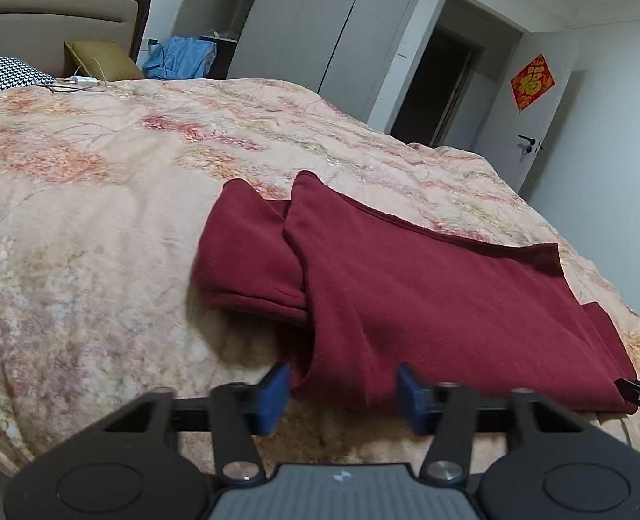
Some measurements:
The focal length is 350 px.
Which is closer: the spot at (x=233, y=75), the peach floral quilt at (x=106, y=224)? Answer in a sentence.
The peach floral quilt at (x=106, y=224) is the nearer one.
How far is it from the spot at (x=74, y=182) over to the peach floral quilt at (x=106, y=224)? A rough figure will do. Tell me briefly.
approx 9 centimeters
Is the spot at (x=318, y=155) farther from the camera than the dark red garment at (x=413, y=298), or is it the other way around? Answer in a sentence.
It's the spot at (x=318, y=155).
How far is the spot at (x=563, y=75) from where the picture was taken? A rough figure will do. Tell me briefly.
About 179 centimeters from the camera.
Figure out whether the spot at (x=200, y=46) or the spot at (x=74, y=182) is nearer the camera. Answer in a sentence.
It looks like the spot at (x=74, y=182) is nearer.
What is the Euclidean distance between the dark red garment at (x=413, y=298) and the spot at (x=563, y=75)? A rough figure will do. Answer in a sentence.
I'd say 265 centimeters.
